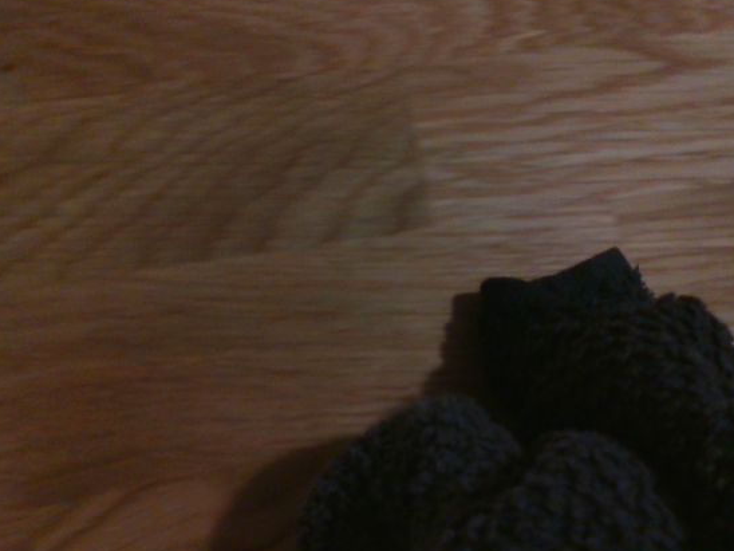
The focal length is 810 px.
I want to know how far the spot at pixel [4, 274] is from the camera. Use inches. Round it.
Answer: Approx. 8in
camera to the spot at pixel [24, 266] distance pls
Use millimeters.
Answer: Approx. 194mm
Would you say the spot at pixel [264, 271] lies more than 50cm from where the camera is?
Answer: Nope
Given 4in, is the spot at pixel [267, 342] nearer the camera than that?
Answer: Nope
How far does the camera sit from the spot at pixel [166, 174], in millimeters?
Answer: Approx. 207mm
